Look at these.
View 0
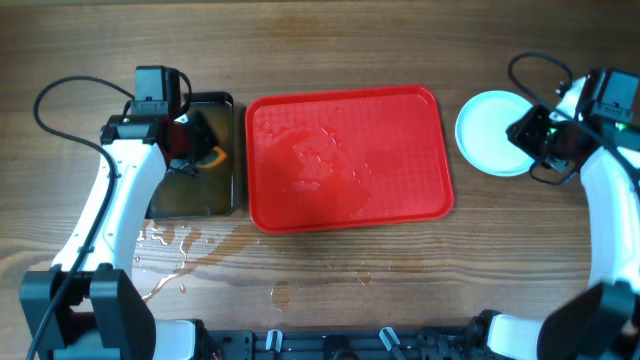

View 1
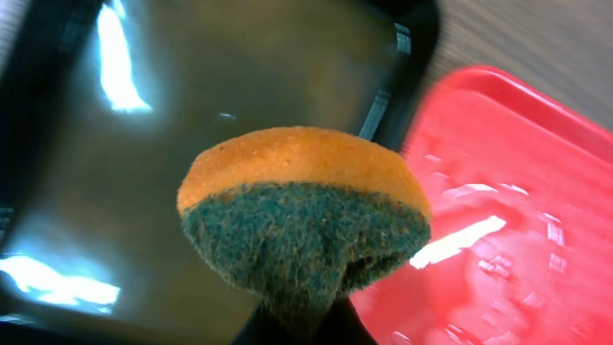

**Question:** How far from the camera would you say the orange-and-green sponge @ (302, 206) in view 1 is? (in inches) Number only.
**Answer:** 3

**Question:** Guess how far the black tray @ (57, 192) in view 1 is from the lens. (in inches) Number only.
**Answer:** 7

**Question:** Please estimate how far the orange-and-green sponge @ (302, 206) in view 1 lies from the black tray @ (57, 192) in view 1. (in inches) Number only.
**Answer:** 7

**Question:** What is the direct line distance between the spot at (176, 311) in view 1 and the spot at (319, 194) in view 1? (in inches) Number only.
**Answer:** 7

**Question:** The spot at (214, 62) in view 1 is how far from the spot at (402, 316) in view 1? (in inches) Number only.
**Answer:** 9

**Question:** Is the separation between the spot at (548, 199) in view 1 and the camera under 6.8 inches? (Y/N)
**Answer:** N

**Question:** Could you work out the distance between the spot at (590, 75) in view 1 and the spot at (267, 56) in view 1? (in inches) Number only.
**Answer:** 10

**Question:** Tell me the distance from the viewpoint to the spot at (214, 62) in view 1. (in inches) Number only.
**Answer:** 7

